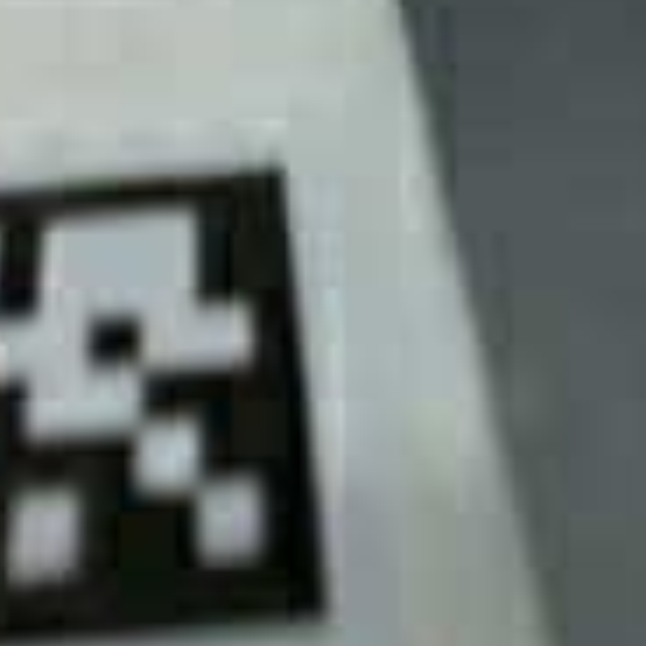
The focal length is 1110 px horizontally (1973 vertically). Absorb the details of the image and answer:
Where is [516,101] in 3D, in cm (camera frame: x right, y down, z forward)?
(2.3, -1.5, 13.3)

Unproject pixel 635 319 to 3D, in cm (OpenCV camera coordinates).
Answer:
(3.9, 0.0, 14.4)

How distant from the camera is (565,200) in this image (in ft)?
0.452

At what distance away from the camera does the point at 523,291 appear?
0.141m

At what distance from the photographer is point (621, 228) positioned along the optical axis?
0.140m

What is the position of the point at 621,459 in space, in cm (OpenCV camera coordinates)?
(3.9, 1.0, 15.1)

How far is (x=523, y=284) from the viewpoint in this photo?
0.141 metres

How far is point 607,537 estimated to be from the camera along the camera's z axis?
155 mm

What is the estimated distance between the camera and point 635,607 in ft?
0.522

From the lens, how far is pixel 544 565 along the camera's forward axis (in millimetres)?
155

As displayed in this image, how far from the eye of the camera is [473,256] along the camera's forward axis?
5.48 inches

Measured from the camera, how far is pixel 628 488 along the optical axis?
0.153m
